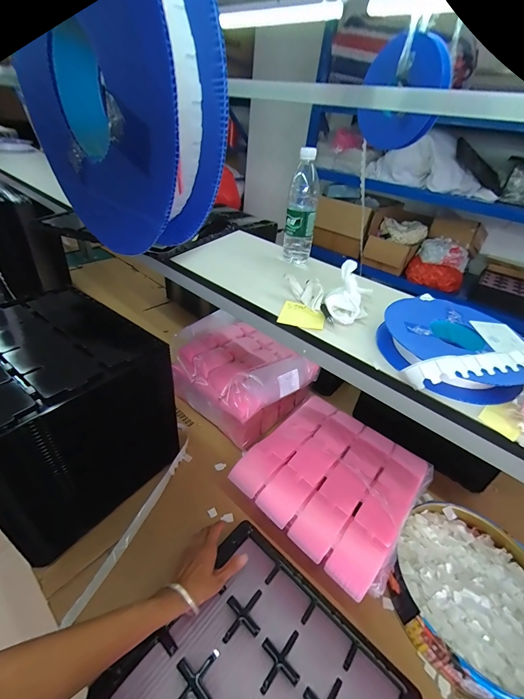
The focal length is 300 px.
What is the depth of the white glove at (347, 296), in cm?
53.5
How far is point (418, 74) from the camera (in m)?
0.68
